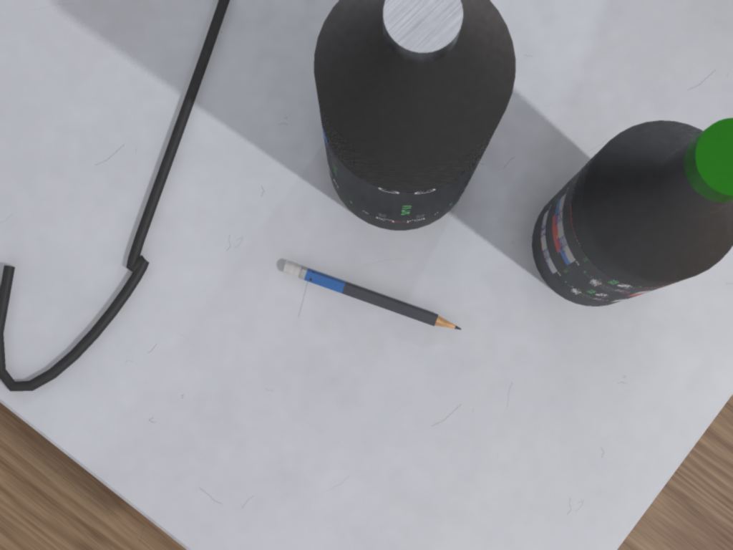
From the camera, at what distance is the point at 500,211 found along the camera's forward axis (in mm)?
793

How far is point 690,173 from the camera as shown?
0.50 meters

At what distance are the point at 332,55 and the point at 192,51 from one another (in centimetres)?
27.3

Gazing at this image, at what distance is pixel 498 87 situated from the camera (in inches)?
21.66

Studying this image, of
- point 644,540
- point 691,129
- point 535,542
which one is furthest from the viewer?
point 644,540

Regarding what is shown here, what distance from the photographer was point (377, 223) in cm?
77.3

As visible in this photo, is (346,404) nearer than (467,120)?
No

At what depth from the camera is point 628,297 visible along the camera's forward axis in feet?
2.35

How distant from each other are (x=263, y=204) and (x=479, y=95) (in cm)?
27.8

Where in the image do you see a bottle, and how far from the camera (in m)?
(640, 214), 0.569 m

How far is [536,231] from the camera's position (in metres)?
0.77

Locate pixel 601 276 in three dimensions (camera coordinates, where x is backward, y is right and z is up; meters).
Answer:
(-0.650, 0.118, -0.001)

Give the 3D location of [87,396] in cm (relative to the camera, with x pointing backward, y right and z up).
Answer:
(-78.2, -16.8, -7.3)

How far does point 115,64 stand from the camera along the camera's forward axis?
31.50 inches

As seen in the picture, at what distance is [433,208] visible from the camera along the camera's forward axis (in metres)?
0.71

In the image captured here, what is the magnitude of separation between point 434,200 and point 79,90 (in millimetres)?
254

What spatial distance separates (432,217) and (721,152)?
0.28 meters

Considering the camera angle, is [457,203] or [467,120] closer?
[467,120]
